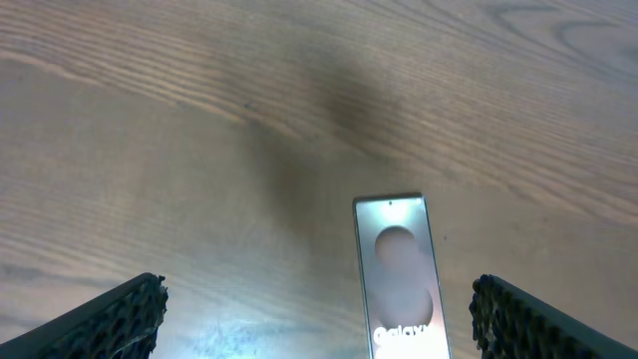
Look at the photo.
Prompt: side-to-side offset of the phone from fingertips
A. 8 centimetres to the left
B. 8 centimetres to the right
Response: B.

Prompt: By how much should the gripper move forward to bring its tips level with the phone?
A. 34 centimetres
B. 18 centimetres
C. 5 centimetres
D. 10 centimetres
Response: B.

